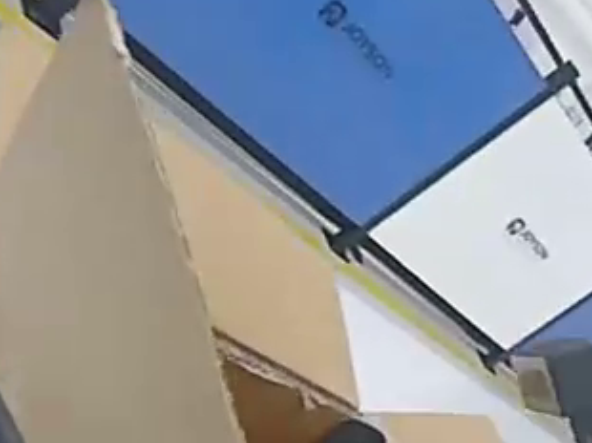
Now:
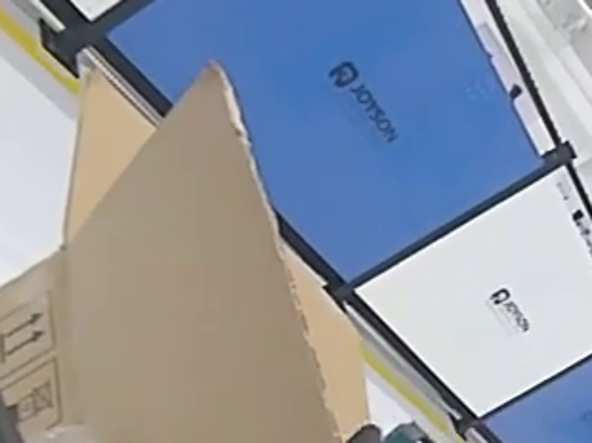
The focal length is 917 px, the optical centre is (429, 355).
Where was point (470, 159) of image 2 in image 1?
[473, 89]
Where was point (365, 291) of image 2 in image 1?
[378, 233]
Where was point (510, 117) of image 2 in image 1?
[510, 43]
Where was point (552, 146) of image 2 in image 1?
[555, 67]
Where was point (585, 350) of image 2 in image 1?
out of view
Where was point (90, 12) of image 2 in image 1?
out of view
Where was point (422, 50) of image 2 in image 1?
out of view
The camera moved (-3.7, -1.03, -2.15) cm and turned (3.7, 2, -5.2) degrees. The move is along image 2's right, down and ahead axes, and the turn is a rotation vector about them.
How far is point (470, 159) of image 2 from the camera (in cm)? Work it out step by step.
In image 1: (473, 89)
Lens distortion: small
Without the rotation = (473, 89) rotated by (-3.7, -2, 5.2) degrees = (461, 156)
Parallax in x = 461 - 470 = -9 px, too small to triangulate
Estimated depth ~ 336.9 cm
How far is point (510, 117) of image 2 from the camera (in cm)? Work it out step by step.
In image 1: (510, 43)
Lens distortion: small
Without the rotation = (510, 43) rotated by (-3.7, -2, 5.2) degrees = (501, 115)
Parallax in x = 501 - 510 = -9 px, too small to triangulate
Estimated depth ~ 327.0 cm
